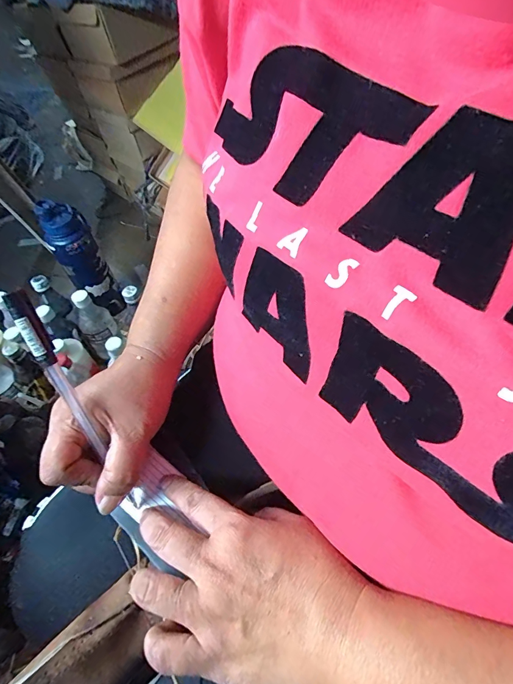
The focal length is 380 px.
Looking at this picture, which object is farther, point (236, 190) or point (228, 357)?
point (228, 357)

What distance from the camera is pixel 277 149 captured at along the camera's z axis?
15.9cm

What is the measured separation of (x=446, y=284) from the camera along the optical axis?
0.388ft

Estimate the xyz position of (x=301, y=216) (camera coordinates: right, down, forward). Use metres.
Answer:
(0.018, -0.050, 0.150)

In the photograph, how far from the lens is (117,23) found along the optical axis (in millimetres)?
789

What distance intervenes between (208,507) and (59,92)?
116.0 centimetres

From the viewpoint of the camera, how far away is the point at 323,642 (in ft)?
0.593

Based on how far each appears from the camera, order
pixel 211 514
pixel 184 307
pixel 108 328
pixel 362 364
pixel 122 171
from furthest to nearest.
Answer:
pixel 122 171 > pixel 108 328 > pixel 184 307 > pixel 211 514 > pixel 362 364

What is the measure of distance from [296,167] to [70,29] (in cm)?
102.9

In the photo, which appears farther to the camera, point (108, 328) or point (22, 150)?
point (22, 150)

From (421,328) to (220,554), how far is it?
169mm

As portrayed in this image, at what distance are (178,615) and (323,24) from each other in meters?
0.280

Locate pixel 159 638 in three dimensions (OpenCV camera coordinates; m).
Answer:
(-0.051, 0.156, 0.200)

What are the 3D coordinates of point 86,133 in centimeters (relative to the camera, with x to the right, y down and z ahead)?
(-49.2, -60.5, 110.0)

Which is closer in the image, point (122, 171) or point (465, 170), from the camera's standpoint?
point (465, 170)

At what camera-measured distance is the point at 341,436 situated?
17.2 cm

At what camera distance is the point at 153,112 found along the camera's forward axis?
0.912 metres

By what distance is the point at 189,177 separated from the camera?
0.321 m

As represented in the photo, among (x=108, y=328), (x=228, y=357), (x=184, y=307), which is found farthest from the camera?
(x=108, y=328)

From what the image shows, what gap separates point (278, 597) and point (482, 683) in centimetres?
9.1

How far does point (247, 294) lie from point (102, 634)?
221 millimetres

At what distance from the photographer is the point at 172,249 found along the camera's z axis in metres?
0.314

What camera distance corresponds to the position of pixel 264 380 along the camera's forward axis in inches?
8.40
